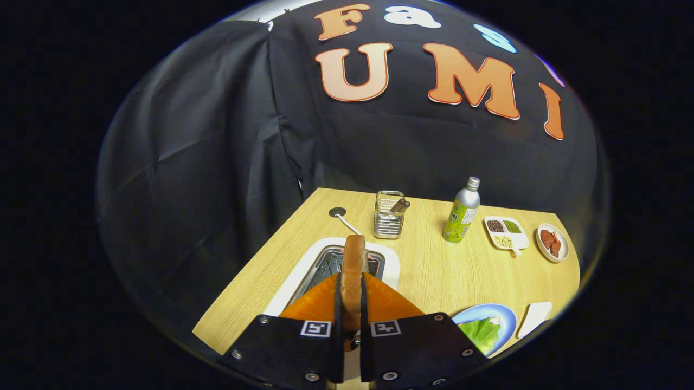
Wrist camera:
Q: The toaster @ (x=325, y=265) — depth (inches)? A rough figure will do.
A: about 8 in
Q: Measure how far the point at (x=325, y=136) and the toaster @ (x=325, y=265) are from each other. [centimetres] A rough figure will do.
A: about 71 cm
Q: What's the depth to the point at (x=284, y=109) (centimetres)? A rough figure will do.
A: about 69 cm
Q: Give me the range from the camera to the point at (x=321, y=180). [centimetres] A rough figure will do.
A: about 94 cm
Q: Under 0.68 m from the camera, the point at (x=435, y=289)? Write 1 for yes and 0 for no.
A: 1
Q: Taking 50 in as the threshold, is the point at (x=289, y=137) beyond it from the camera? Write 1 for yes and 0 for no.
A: 0
